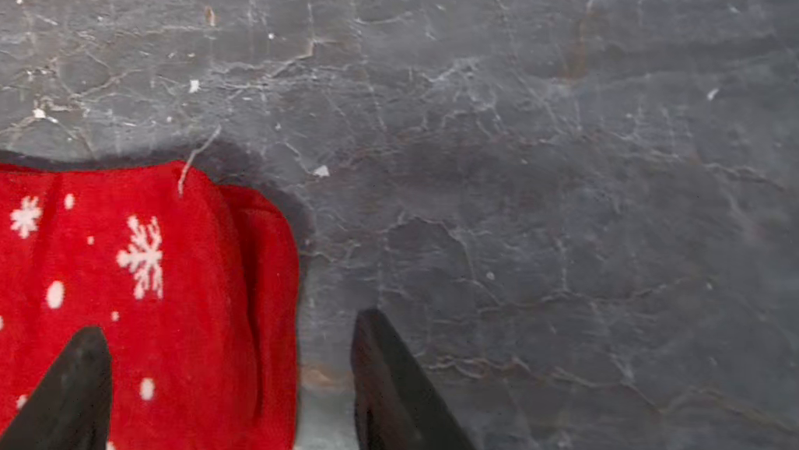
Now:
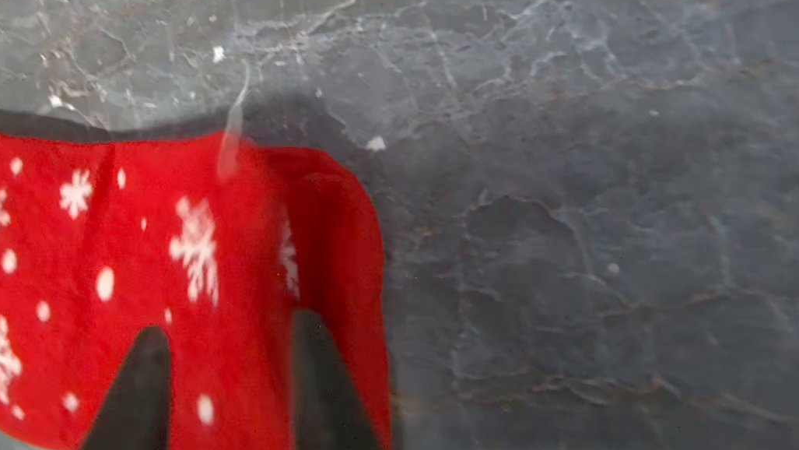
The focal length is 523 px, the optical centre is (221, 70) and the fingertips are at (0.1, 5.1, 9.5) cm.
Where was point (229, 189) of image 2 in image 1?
[178, 206]
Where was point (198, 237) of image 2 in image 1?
[146, 247]
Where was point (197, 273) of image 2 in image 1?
[143, 277]
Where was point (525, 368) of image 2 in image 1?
[424, 351]
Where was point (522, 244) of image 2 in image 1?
[427, 255]
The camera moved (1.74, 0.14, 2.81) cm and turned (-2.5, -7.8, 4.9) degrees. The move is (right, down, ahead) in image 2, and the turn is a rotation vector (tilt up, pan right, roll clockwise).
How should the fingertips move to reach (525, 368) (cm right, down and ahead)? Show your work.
Same point in image 1: (424, 351)
Lens distortion: small
With the camera's turn undone = (424, 351) rotated by (2.5, 7.8, -4.9) degrees = (529, 318)
Parallax in y = 318 - 368 = -50 px
Pixels from centre = 318 - 70 = 248 px
Depth = (focal length * move down - pixels from centre * move ahead) / parallax = (523 * 0.14 - 248 * 2.81) / (-50) = (73.22 - 696.88) / (-50) = -623.66 / (-50) = 12.5 cm
Right of the camera ~ 7.3 cm
Down from the camera ~ 6.7 cm
From the fingertips = (right, down, depth) - fingertips = (7.3, 6.7, 12.5) - (0.1, 5.1, 9.5) = (7.2, 1.6, 3.0) cm
Would closing now pinch that exact spot? no
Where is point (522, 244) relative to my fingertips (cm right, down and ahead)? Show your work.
Same point in image 1: (427, 255)
Lens distortion: small, but non-square pixels can throw off triangulation
Estimated depth ~ 12.1 cm
Right of the camera ~ 7.0 cm
Down from the camera ~ 3.8 cm
From the fingertips = (right, down, depth) - fingertips = (7.0, 3.8, 12.1) - (0.1, 5.1, 9.5) = (6.9, -1.3, 2.6) cm
Would closing now pinch that exact spot? no
